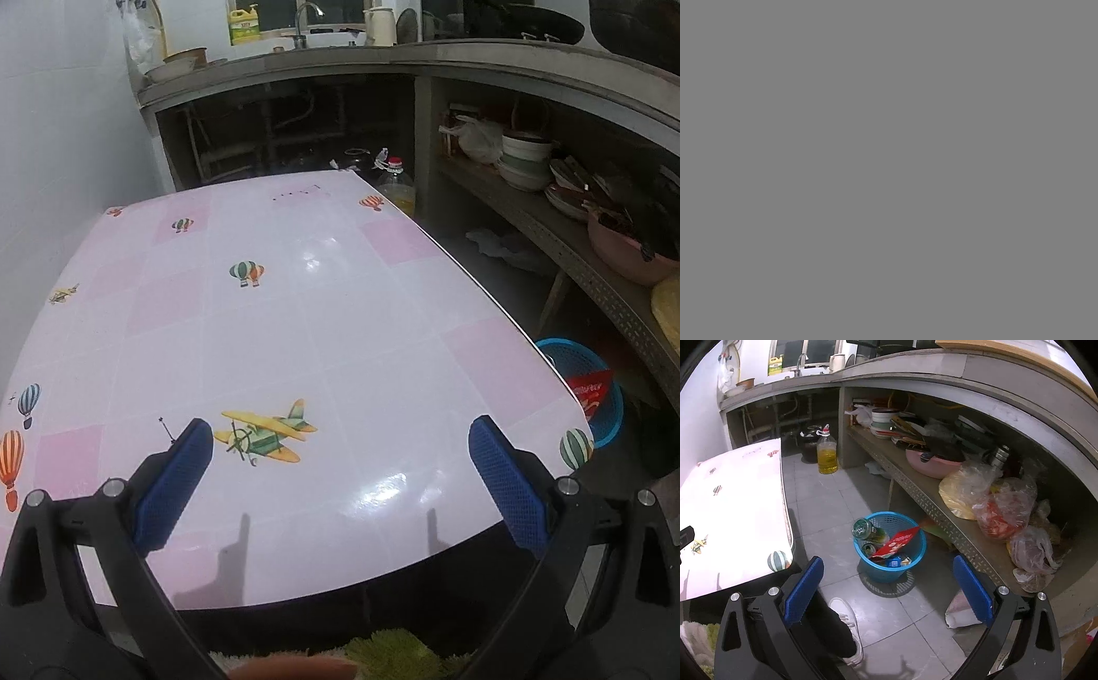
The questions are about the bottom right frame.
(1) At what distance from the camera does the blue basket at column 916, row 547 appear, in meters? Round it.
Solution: around 0.59 m
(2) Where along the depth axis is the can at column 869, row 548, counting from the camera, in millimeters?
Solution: around 605 mm
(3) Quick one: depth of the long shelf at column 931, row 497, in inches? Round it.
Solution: around 19 in
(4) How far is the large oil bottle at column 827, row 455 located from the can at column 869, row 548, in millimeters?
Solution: around 830 mm
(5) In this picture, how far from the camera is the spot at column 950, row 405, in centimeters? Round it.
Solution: around 68 cm
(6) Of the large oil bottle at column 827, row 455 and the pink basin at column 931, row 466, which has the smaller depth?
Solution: the pink basin
